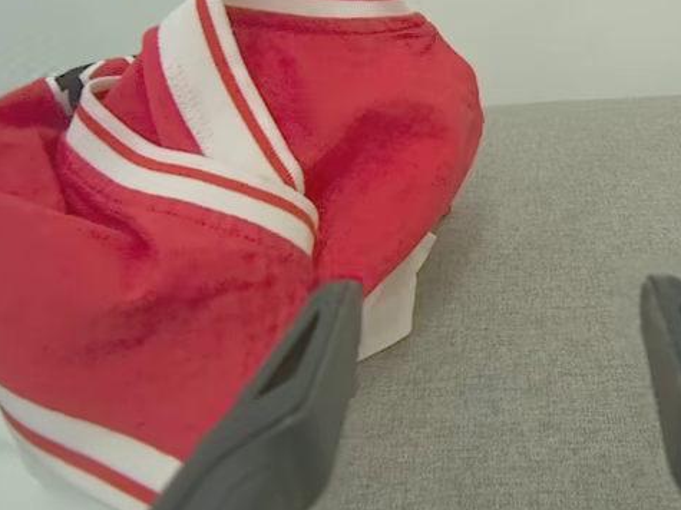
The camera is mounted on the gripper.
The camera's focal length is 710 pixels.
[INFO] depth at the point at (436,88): 25.6 centimetres
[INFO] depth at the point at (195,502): 7.6 centimetres
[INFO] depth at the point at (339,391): 9.7 centimetres
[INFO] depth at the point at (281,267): 20.2 centimetres
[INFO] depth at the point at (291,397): 9.0 centimetres
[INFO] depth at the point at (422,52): 26.2 centimetres
